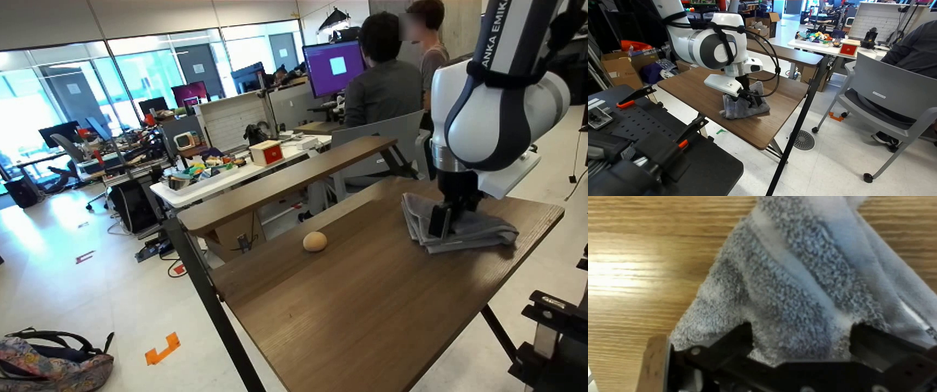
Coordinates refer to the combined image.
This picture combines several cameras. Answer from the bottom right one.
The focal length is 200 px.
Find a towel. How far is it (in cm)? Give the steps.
Position in the image: (778, 286)
Opposite edges: (704, 281), (923, 281)
Apparent size = 923 - 704 = 219 px
Real size: about 13.2 cm
Depth = focal length * real size / apparent size = 200 * 13.2 / 219 = 12.1 cm
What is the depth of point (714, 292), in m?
0.13
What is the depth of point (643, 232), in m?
0.12
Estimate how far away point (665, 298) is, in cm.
14.2
